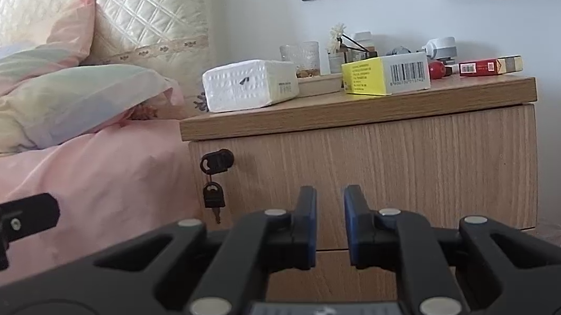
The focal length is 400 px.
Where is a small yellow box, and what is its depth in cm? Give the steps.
Pixel: (383, 75)
Opposite edges: (383, 56), (388, 94)
Apparent size = √((388 - 383)² + (94 - 56)²) = 38 px
Real size ≈ 4.0 cm
Depth = focal length · real size / apparent size = 400 · 4.0 / 38 = 42.1 cm
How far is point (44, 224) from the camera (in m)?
0.23
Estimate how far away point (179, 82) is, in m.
0.79
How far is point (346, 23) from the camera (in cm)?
86.7
